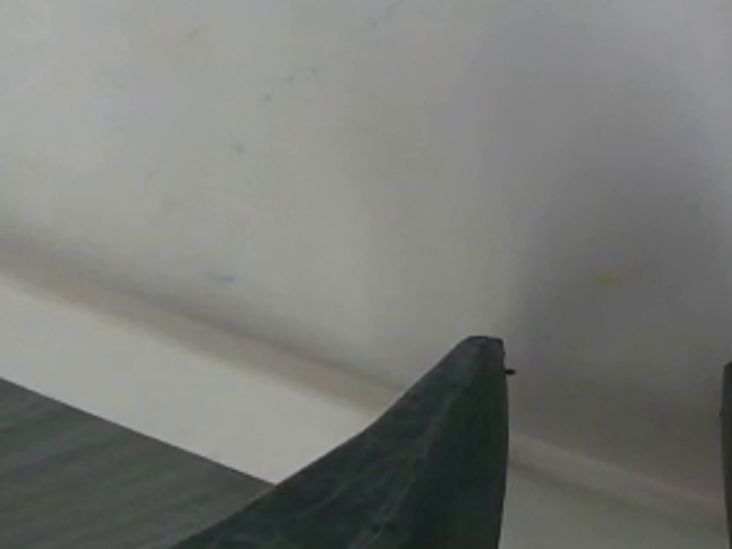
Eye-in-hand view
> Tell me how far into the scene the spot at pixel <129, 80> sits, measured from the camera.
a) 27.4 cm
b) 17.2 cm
b
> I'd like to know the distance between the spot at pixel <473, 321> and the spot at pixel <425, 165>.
2.3 cm
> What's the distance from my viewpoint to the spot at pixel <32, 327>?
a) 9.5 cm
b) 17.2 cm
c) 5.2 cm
b
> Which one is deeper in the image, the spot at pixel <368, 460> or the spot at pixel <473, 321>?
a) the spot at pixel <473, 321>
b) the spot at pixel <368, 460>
a
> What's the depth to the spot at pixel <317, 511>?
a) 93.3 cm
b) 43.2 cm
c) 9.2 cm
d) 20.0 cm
c
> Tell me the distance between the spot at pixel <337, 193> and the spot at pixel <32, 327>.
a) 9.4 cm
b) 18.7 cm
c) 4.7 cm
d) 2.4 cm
c
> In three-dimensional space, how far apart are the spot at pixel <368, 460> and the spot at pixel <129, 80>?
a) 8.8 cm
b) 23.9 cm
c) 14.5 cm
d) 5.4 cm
a
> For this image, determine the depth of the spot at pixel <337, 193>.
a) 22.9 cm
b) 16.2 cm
b
